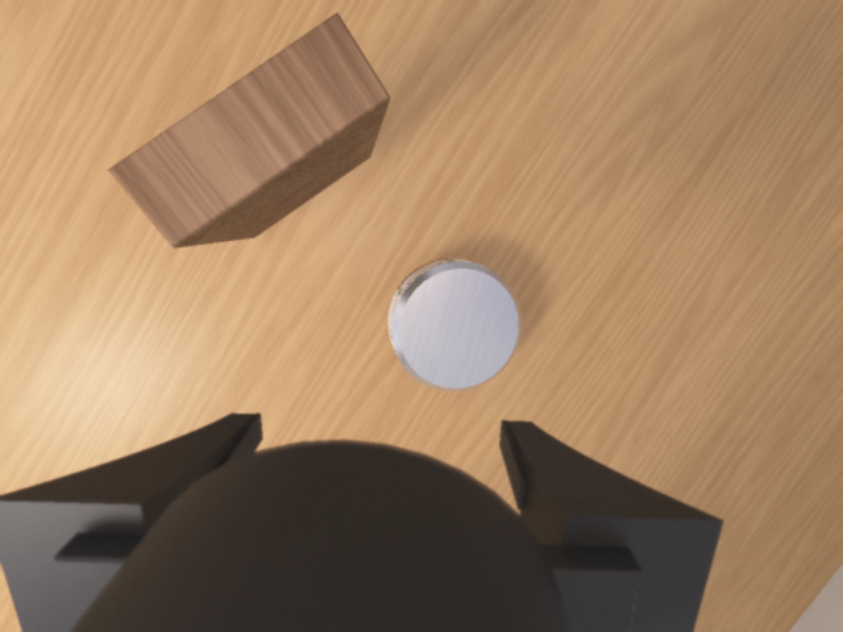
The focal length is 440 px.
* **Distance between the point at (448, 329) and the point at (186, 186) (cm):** 16.9
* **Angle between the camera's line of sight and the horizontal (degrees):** 75
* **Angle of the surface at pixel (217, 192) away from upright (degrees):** 90
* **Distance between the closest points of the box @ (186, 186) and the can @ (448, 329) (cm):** 7.4
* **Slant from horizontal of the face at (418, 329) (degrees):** 0
